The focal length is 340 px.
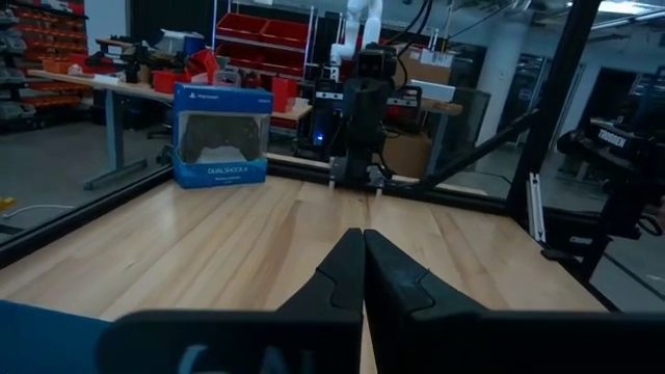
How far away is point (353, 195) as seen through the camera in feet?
2.37

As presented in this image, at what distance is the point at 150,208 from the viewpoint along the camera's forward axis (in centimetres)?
52.1

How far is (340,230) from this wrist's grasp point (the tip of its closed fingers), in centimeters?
44.9

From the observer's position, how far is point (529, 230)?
0.69 m

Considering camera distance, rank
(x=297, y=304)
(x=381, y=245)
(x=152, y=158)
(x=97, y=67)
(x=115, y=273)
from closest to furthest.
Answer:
(x=297, y=304) < (x=381, y=245) < (x=115, y=273) < (x=97, y=67) < (x=152, y=158)

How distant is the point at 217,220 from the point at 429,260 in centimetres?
33.0

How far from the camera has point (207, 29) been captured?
14.959 ft

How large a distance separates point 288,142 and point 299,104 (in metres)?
0.99

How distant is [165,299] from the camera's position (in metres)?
0.34

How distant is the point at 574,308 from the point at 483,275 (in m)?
0.12

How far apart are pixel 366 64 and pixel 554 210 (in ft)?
1.82

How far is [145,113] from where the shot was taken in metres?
4.21

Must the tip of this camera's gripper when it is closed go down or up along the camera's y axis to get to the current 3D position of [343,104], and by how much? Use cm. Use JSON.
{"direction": "up", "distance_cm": 16.6}

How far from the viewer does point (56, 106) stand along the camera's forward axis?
4022 millimetres

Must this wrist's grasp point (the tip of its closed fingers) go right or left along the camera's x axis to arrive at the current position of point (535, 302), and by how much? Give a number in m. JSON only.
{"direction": "right", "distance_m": 0.256}

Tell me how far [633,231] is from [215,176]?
0.90m

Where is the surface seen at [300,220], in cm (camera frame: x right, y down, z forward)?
(-5.8, 5.1, 56.7)

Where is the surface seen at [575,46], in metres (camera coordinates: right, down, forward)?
(0.454, -0.273, 0.630)

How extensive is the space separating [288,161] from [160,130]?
4.15 m

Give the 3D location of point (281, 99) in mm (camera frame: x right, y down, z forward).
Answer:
(-352, -596, 2192)

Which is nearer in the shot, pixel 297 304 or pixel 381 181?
pixel 297 304

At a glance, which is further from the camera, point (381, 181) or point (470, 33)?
point (470, 33)

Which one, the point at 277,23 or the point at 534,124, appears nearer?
the point at 534,124

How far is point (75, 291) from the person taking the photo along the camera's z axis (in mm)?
327

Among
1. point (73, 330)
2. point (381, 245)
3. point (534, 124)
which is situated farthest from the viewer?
point (534, 124)

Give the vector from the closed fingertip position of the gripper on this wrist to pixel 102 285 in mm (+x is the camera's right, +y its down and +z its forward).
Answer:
(-249, 78, 232)

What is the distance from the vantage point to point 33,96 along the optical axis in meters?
3.85
